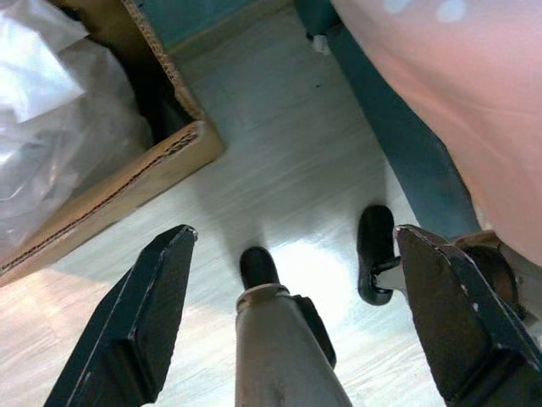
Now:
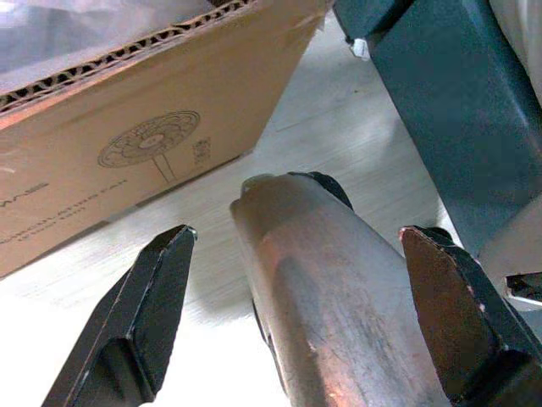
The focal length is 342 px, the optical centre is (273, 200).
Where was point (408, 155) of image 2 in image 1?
[369, 140]
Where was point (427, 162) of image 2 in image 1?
[385, 146]
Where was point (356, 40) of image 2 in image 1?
[315, 36]
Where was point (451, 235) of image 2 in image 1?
[408, 209]
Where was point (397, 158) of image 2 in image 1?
[358, 144]
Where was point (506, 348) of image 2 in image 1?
on the gripper
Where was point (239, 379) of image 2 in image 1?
[228, 329]
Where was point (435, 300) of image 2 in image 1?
on the gripper
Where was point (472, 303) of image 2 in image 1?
on the gripper
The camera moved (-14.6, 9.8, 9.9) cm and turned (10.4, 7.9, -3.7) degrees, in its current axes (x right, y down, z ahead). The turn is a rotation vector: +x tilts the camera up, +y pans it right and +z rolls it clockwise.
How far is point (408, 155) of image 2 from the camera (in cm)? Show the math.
Match in image 1: (369, 140)
Lens distortion: small
Corrected for the turn = (369, 140) rotated by (-10.4, -7.9, 3.7) degrees = (320, 208)
Shift in x = 320 - 408 = -88 px
Pixels from centre = 320 - 273 = 47 px
Depth = (focal length * move right - pixels from centre * move ahead) / shift = (342 * (-14.6) - 47 * 9.9) / (-88) = (-4993.2 - 465.3) / (-88) = -5458.5 / (-88) = 62.0 cm
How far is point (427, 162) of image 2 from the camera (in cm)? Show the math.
Match in image 1: (385, 146)
Lens distortion: small
Corrected for the turn = (385, 146) rotated by (-10.4, -7.9, 3.7) degrees = (335, 215)
Shift in x = 335 - 427 = -92 px
Pixels from centre = 335 - 273 = 62 px
Depth = (focal length * move right - pixels from centre * move ahead) / shift = (342 * (-14.6) - 62 * 9.9) / (-92) = (-4993.2 - 613.8) / (-92) = -5607 / (-92) = 60.9 cm
